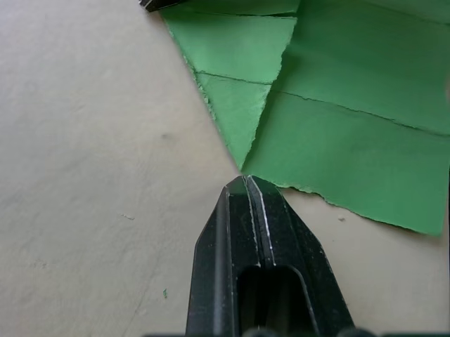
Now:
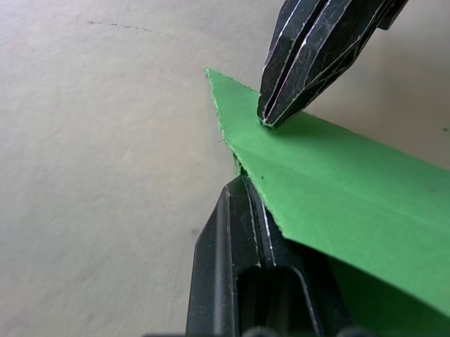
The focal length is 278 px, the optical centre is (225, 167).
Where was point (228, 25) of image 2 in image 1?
out of view
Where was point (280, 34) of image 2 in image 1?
out of view
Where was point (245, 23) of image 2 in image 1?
out of view
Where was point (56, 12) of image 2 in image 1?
out of view
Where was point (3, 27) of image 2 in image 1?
out of view
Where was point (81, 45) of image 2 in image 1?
out of view
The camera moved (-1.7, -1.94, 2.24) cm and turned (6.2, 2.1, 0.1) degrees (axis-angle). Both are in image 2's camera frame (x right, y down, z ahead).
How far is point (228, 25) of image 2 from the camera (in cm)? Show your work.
In image 1: out of view, so can't triangulate
Estimated depth ≈ 14.7 cm
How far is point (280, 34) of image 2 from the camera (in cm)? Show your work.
In image 1: out of view, so can't triangulate
Estimated depth ≈ 10.1 cm
